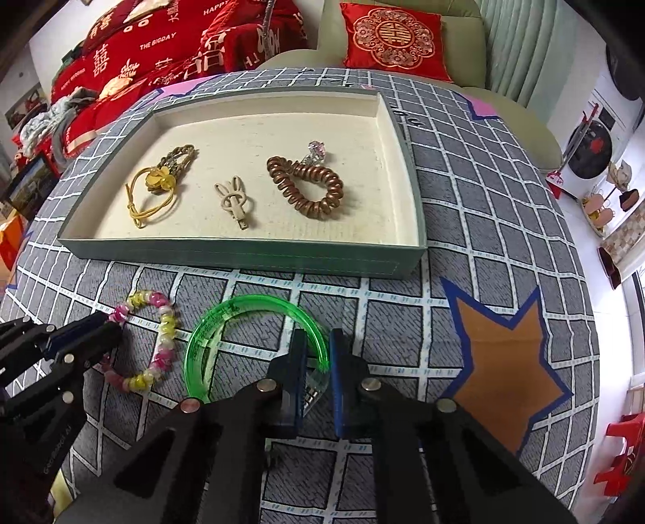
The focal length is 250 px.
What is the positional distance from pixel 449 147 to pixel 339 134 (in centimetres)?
12.3

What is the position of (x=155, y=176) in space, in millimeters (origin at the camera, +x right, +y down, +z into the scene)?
(-137, -85, 168)

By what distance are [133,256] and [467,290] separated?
0.228m

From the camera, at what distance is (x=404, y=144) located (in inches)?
6.40

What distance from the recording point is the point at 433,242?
6.14 inches

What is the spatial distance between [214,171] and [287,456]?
0.213m

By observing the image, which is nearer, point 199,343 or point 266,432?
point 266,432

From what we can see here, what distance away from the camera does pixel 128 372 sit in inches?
4.52

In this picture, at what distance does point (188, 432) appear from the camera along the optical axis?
2.08 inches

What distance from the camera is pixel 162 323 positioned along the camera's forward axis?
5.07 inches

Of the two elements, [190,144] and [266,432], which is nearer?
[266,432]

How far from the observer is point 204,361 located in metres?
0.121

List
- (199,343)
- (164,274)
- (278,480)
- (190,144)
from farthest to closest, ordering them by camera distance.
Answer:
1. (190,144)
2. (164,274)
3. (199,343)
4. (278,480)

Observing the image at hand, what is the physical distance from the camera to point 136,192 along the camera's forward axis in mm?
183

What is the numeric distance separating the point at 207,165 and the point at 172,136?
0.109 m

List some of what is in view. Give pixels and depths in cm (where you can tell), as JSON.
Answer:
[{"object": "tray", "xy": [241, 258], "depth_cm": 13.2}, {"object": "green bangle", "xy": [250, 322]}]

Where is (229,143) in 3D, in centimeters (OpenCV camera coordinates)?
(-8.5, -12.9, 20.7)

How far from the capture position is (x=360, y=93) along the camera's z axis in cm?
20.8
